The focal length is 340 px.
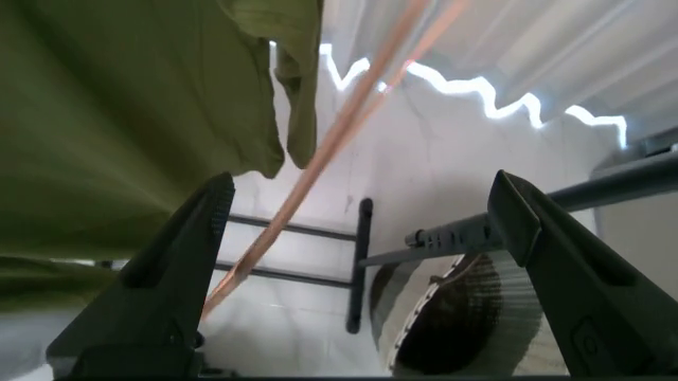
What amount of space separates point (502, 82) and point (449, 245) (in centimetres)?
98.4

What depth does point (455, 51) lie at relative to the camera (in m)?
1.098

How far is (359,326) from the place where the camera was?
1.027m

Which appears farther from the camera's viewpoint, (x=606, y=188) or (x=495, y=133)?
(x=495, y=133)

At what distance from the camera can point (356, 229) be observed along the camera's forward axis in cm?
109.3

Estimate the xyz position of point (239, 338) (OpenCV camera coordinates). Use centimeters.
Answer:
(-28.0, 43.0, 97.2)

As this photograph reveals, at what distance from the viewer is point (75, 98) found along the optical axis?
0.208 metres

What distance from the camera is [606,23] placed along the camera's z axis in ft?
2.952

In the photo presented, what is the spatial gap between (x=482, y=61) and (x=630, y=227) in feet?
2.498

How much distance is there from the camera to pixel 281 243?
1.045 m

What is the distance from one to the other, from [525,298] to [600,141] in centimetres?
84.3

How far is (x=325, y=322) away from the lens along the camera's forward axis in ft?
3.365

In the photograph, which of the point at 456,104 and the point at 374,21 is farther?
the point at 456,104

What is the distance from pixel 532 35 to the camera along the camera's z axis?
1001 mm

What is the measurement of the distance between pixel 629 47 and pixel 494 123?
42.5cm

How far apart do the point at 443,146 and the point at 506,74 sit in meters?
0.335

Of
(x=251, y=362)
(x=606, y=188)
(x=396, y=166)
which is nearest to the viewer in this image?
(x=606, y=188)

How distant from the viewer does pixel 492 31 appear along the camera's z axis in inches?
38.88

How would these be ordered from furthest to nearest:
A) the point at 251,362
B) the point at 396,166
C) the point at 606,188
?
the point at 396,166
the point at 251,362
the point at 606,188

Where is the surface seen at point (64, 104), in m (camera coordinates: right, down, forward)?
(-0.164, -0.050, 0.201)

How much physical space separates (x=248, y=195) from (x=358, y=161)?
1.225 ft

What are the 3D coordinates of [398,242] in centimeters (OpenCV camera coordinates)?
(19.4, 17.2, 108.5)
